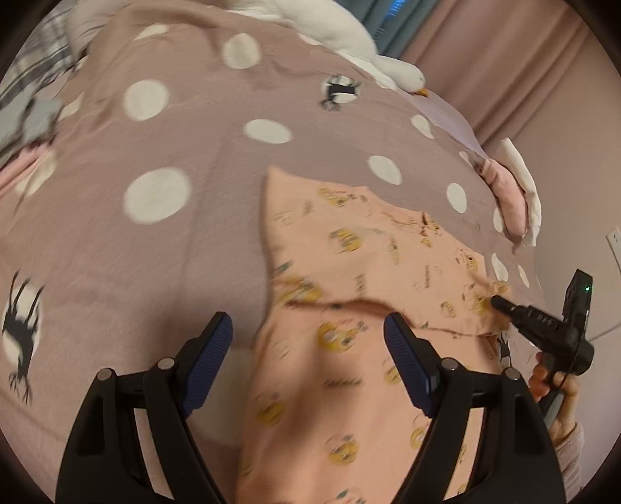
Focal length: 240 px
### Checking: how far is point (x=198, y=344) from the mauve polka-dot bedspread near (x=163, y=128) (inches)?
The 3D distance between point (x=198, y=344) and the mauve polka-dot bedspread near (x=163, y=128) comes to 10.8 in.

### Need depth of the mauve polka-dot bedspread near (x=163, y=128) from the camera. Use inches.
The mauve polka-dot bedspread near (x=163, y=128) has a depth from the camera of 8.8 in.

### In this picture, how far from the camera is point (x=207, y=130) (inches)?
The distance from the camera to point (x=207, y=130) is 9.9 in.

### Where along the depth axis is the small peach garment near (x=360, y=279), counting from the camera (inches)?
The scene depth at the small peach garment near (x=360, y=279) is 8.6 in.

